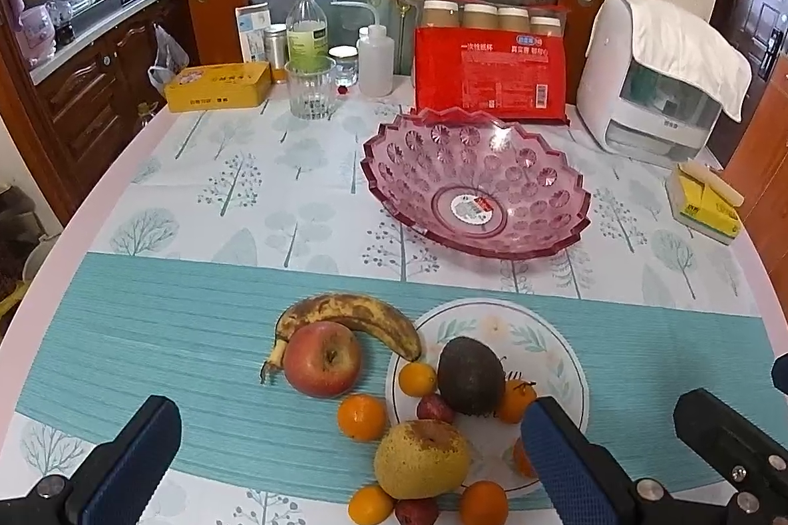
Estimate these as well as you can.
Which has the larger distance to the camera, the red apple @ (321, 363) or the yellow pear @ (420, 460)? The red apple.
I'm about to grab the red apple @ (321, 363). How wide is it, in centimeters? 6.4 cm.
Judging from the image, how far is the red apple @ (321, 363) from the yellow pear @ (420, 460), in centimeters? 11.1 cm.
